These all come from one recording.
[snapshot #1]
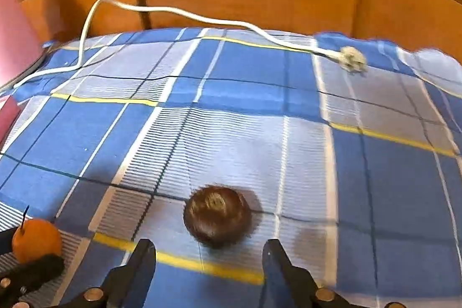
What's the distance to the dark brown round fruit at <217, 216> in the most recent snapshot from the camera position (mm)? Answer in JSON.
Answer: {"answer_mm": 155}
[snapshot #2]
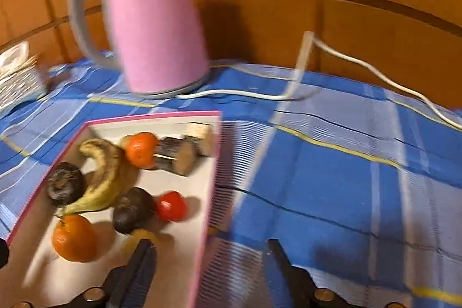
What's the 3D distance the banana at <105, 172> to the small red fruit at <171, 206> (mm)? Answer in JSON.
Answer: {"answer_mm": 83}
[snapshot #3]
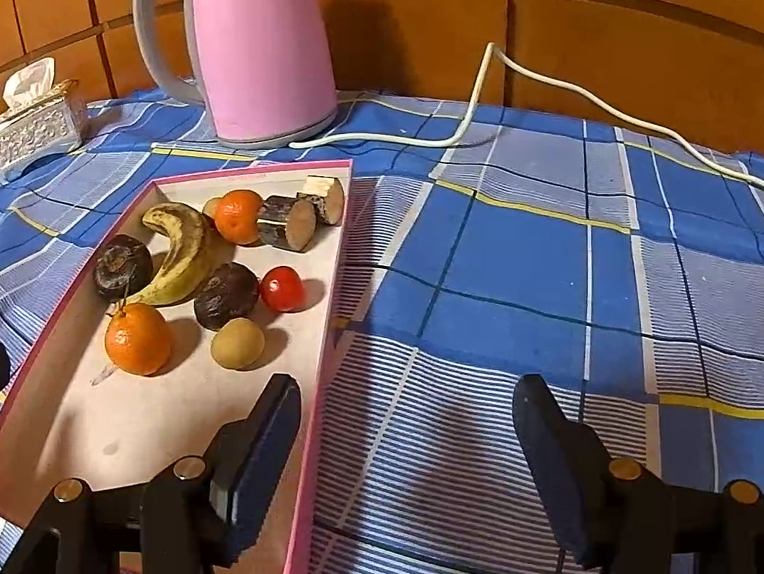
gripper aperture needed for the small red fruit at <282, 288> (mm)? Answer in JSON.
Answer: {"answer_mm": 26}
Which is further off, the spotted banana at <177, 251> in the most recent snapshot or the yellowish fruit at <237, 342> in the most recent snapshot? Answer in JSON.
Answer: {"answer": "spotted banana"}
